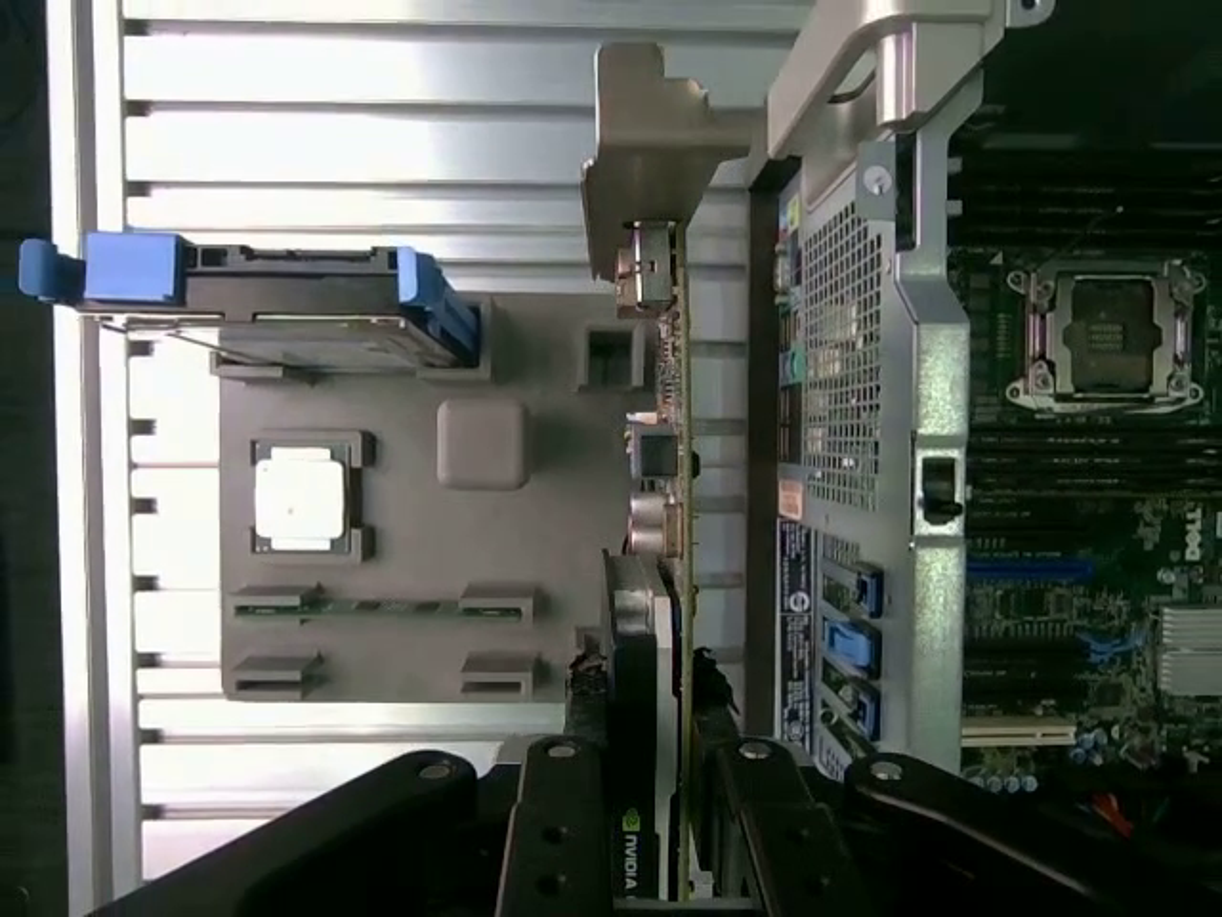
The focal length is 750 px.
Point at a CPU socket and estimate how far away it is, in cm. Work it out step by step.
Position in the image: (1110, 323)
Edge pixels: (1106, 262), (1106, 411)
Size in the image = 411 − 262 = 149 px
True size ≈ 7.4 cm
Distance = focal length × true size ÷ size in the image = 750 × 7.4 ÷ 149 = 37.2 cm
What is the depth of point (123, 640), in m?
0.382
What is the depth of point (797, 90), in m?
0.286
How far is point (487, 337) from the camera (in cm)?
34.0
